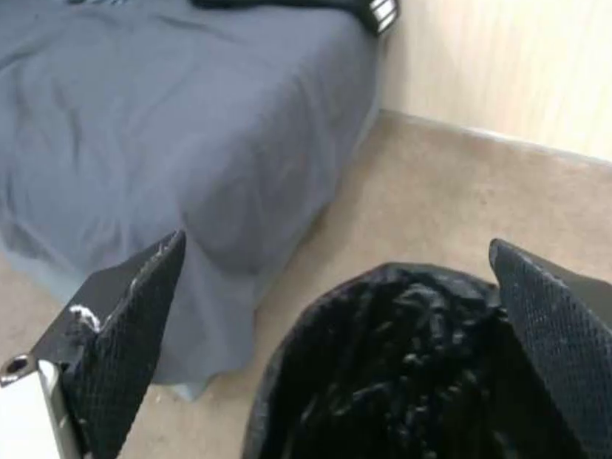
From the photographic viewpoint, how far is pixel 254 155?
44.9 cm

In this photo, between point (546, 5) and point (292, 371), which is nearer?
point (292, 371)

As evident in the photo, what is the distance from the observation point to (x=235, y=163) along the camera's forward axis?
424mm

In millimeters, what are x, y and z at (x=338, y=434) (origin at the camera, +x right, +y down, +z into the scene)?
(33, 159, 372)

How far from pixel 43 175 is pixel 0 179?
8.4cm

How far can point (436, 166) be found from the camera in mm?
855

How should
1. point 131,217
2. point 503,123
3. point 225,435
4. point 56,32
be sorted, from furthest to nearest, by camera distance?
point 503,123, point 56,32, point 225,435, point 131,217

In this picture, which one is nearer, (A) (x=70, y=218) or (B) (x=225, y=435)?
(A) (x=70, y=218)

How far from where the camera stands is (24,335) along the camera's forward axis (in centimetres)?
65.5

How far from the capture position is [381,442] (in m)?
0.405

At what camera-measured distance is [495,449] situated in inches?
13.50

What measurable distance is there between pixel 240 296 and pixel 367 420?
17.8 cm

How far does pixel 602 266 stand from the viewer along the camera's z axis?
64.8 cm

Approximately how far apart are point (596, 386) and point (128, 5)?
3.034 feet

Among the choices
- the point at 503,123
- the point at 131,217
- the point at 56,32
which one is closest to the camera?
the point at 131,217

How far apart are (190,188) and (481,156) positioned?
28.49 inches

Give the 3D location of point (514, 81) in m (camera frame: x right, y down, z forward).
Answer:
(0.469, -0.250, 0.838)

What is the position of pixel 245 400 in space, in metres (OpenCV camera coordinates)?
(-0.092, 0.197, 0.548)

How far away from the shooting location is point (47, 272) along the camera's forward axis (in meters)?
0.572

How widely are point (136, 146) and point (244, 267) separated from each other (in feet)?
0.548

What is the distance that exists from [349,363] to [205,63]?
16.03 inches

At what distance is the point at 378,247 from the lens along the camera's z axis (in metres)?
0.720

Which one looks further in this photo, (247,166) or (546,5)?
(546,5)
